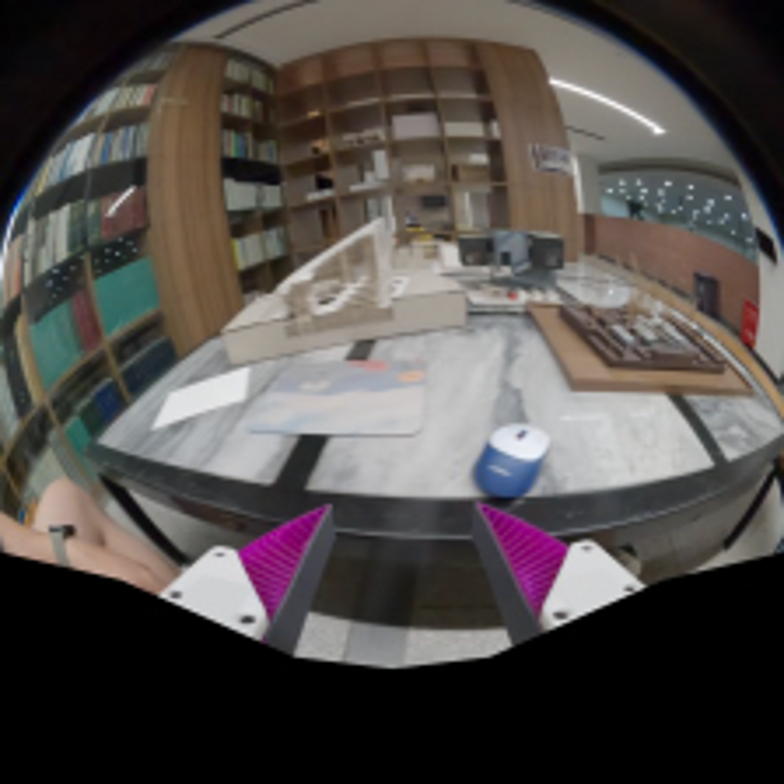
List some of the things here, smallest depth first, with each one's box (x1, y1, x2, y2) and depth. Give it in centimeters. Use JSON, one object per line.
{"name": "blue and white mouse", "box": [476, 424, 550, 497], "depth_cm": 26.4}
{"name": "brown wooden board", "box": [525, 304, 752, 396], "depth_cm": 42.7}
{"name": "pastel mouse pad", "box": [248, 360, 427, 438], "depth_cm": 45.1}
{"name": "white paper sheet", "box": [150, 368, 248, 430], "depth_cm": 52.4}
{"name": "white architectural model", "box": [220, 217, 466, 364], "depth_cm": 63.9}
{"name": "wooden bookshelf", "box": [220, 52, 312, 294], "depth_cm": 235.7}

